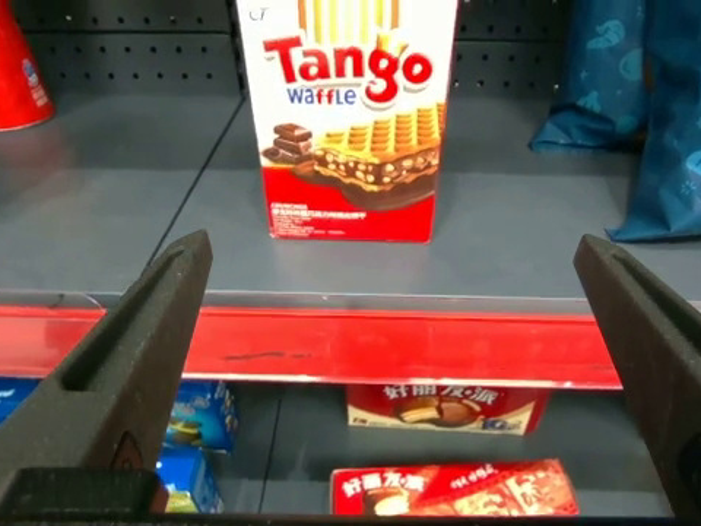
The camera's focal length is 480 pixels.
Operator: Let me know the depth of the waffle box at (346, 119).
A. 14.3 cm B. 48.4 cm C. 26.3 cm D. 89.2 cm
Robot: C
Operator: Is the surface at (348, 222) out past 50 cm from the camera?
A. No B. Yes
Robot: A
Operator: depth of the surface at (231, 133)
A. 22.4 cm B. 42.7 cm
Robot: B
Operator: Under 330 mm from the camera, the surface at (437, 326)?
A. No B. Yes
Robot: B
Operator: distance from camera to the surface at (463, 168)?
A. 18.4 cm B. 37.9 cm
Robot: B
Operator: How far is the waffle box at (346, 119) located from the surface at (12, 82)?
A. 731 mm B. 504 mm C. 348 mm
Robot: C
